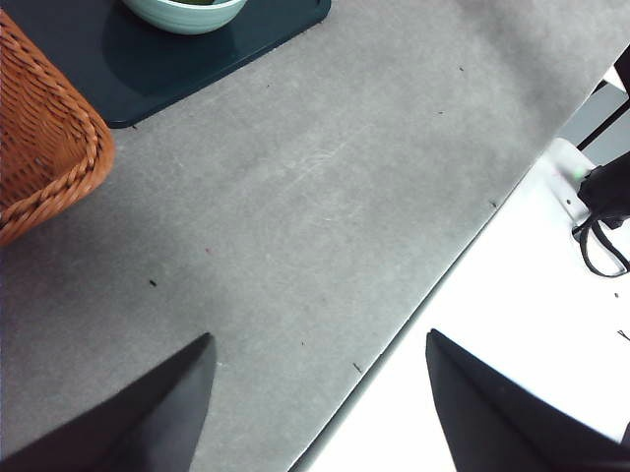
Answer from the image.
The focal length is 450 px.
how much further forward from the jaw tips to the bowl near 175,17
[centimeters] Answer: 27.7 cm
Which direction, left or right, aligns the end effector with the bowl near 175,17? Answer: left
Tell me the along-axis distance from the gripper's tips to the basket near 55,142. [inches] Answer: 7.2 in
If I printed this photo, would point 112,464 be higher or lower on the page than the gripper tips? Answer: lower
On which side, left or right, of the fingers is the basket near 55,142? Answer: left
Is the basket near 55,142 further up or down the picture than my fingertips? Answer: up
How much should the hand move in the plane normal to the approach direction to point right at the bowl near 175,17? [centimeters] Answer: left: 11.4 cm, up: 10.8 cm
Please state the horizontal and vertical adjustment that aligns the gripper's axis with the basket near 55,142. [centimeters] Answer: left: 17.0 cm, up: 2.7 cm
